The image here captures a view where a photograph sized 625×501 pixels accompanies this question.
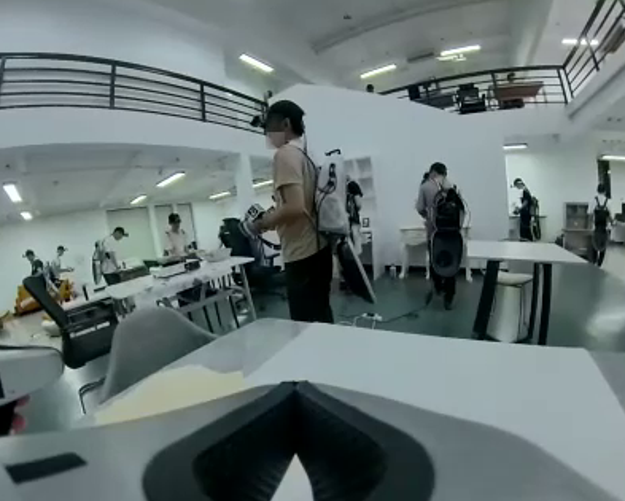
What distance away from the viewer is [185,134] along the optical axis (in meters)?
3.265

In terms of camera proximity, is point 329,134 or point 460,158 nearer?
point 460,158

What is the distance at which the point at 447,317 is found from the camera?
2127 mm

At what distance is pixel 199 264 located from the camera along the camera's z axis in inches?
73.62

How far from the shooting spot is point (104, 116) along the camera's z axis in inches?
89.10

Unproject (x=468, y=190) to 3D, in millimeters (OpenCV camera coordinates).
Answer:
(2263, -889, 3164)

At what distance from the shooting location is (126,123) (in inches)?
99.33

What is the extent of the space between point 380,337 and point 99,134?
3.715 m

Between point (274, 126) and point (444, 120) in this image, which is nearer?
point (274, 126)

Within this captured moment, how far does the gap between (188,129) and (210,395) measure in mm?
4032

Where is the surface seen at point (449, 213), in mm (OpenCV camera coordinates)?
(1381, -377, 2272)

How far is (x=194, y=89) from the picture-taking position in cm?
343.0

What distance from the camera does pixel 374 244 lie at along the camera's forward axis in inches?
144.23

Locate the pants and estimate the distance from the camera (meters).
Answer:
(175, 395), 0.398 meters

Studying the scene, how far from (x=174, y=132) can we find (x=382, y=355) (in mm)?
3984

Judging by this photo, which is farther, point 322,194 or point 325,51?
point 325,51

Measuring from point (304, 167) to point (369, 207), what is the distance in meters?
2.827

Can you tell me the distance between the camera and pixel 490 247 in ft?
4.894
